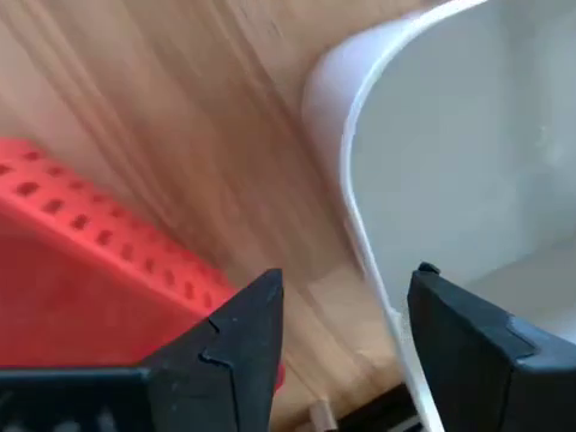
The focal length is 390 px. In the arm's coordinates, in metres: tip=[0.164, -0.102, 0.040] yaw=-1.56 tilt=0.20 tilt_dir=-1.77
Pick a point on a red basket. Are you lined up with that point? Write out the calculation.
Red basket: at (60, 287)
Where the gripper would land: (309, 207)
Offset right in the image ≈ -0.098 m
Offset up in the image ≈ -0.024 m
Image right, in the arm's axes = (cos(yaw), sin(yaw)) = (cos(-1.56), sin(-1.56)) = (0.011, -1.000)
Image up, in the arm's axes = (-sin(yaw), cos(yaw)) = (1.000, 0.011)
Move = offset right * image right + offset up * image up = -0.098 * (0.011, -1.000) + (-0.024) * (1.000, 0.011) = (-0.025, 0.098) m
New position = tip + move = (0.164, -0.102) + (-0.025, 0.098) = (0.139, -0.004) m
Length of the move = sqrt((-0.025)^2 + 0.098^2) = 0.101 m
Lined up (within 0.02 m)? 0.101 >= 0.02, so no
